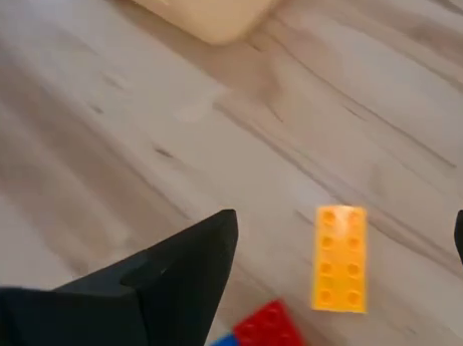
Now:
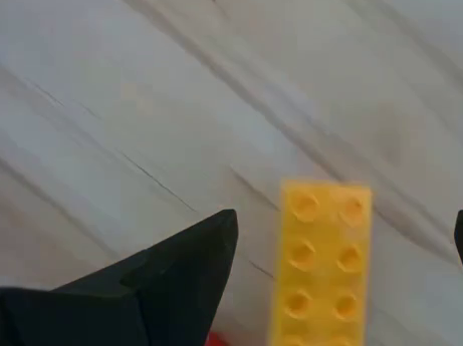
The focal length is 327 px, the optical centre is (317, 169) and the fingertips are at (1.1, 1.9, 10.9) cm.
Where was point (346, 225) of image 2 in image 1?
[351, 227]
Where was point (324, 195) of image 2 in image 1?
[338, 210]
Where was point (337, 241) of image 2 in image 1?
[347, 237]
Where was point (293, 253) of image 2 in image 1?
[323, 247]
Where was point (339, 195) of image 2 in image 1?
[346, 210]
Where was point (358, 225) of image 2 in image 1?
[357, 225]
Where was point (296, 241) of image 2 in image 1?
[324, 239]
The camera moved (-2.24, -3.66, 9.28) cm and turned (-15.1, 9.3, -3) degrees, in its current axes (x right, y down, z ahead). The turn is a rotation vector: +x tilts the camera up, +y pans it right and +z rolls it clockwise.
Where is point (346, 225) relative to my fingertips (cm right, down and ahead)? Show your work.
In image 1: (351, 227)
Lens distortion: small
Without the rotation = (351, 227) rotated by (15.1, -9.3, 3) degrees = (297, 140)
Parallax in y = 140 − 225 = -85 px
Pixels from centre = 140 − 169 = -29 px
Depth = (focal length × move down − pixels from centre × move ahead) / parallax = (327 × (-3.66) − (-29) × 9.28) / (-85) = (-1196.82 − (-269.12)) / (-85) = -927.7 / (-85) = 10.9 cm
Right of the camera = (x − centre x) × depth / focal length = (346 − 317) × 10.9 / 327 = 1.0 cm
Down from the camera = (y − centre y) × depth / focal length = (225 − 169) × 10.9 / 327 = 1.9 cm
From the fingertips = (right, down, depth) − fingertips = (1.0, 1.9, 10.9) − (1.1, 1.9, 10.9) = (-0.1, 0.0, 0.0) cm
Would the fingertips close on that exact spot? yes
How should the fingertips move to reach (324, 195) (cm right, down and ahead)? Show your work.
In image 1: (338, 210)
Lens distortion: small
Without the rotation = (338, 210) rotated by (15.1, -9.3, 3) degrees = (285, 123)
Parallax in y = 123 − 195 = -72 px
Pixels from centre = 123 − 169 = -46 px
Depth = (focal length × move down − pixels from centre × move ahead) / parallax = (327 × (-3.66) − (-46) × 9.28) / (-72) = (-1196.82 − (-426.88)) / (-72) = -769.94 / (-72) = 10.7 cm
Right of the camera = (x − centre x) × depth / focal length = (324 − 317) × 10.7 / 327 = 0.2 cm
Down from the camera = (y − centre y) × depth / focal length = (195 − 169) × 10.7 / 327 = 0.9 cm
From the fingertips = (right, down, depth) − fingertips = (0.2, 0.9, 10.7) − (1.1, 1.9, 10.9) = (-0.9, -1.0, -0.2) cm
Would the fingertips close on that exact spot? maybe
